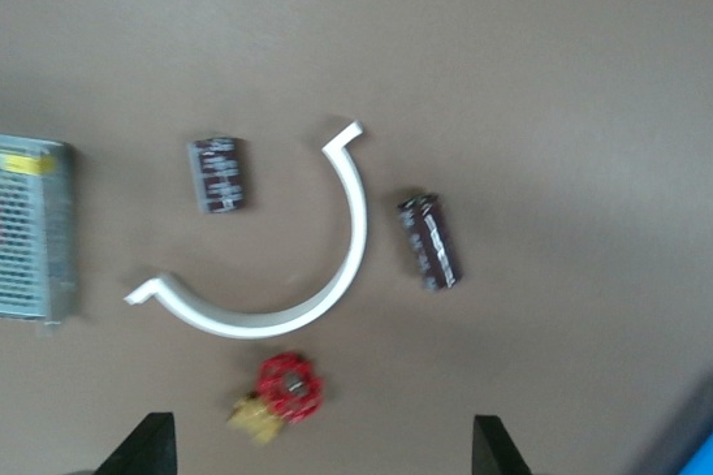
The TCP, moving up or down in the tool frame to center on the dark brown electrolytic capacitor seen at (422, 214), needs to go 7.2 cm up.
Along the tool axis, the dark brown electrolytic capacitor seen at (422, 214) sits beyond the tool tip by 17.6 cm.
The approach-axis offset between the TCP and the white curved strip is 19.4 cm.
To center on the dark brown electrolytic capacitor seen at (422, 214), the arm must translate right.
The horizontal offset in the image from the tool tip to the white curved strip is 10.3 cm to the left.
